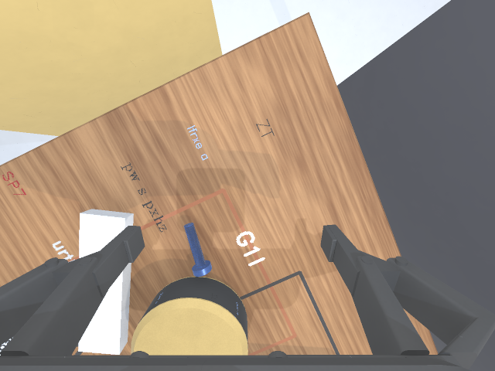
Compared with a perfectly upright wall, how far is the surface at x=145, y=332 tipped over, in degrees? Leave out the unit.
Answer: 89
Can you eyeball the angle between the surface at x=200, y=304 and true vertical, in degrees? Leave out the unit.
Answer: 44
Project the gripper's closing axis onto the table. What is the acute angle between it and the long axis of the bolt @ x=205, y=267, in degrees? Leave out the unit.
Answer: 76
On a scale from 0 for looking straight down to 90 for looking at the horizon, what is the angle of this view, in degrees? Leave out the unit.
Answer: 8
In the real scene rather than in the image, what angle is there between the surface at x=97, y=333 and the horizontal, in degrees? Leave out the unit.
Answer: 0
